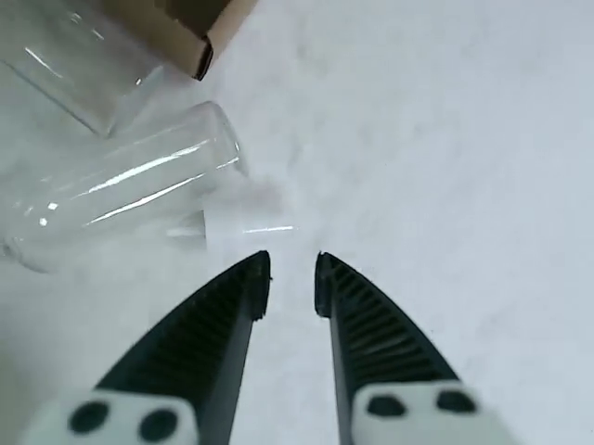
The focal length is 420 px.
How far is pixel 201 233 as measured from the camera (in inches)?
8.32

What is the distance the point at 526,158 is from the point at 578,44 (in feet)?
0.286

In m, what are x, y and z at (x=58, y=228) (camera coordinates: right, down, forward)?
(-0.112, 0.003, 0.191)

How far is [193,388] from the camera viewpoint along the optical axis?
0.084 metres

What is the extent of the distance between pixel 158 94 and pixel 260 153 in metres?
0.056

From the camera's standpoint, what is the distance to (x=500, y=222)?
260 mm

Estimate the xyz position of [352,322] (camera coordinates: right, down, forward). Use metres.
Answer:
(0.012, 0.026, 0.108)

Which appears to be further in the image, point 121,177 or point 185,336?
point 121,177

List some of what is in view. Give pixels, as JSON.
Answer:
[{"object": "clear bottle", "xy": [121, 189]}]

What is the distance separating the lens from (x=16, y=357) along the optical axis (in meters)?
0.189

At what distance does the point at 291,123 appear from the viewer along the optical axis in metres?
0.220

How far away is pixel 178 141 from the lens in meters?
0.202

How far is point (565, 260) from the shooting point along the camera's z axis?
0.275 metres

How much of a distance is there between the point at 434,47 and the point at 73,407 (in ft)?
0.802

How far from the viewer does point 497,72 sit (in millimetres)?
256

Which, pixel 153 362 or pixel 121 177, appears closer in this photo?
pixel 153 362

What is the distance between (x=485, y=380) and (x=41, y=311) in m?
0.249
